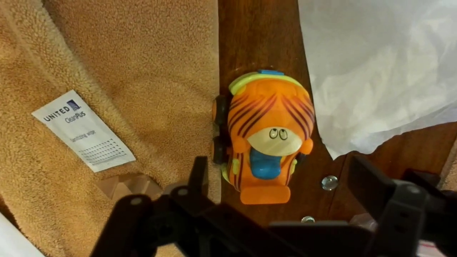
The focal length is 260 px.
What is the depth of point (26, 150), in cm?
24.5
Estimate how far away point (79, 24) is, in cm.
21.7
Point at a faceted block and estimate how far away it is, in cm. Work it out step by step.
Location: (130, 185)
Opposite edges: (100, 189), (158, 185)
Size in pixels = √((158 − 100)² + (189 − 185)²) = 58 px
Actual size ≈ 5.8 cm
Depth = focal length × actual size ÷ size in pixels = 260 × 5.8 ÷ 58 = 26.0 cm
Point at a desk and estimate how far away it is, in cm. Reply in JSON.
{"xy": [260, 35], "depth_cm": 24.1}
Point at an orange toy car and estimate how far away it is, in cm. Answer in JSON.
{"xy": [270, 142], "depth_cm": 21.0}
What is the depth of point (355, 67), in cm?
25.8
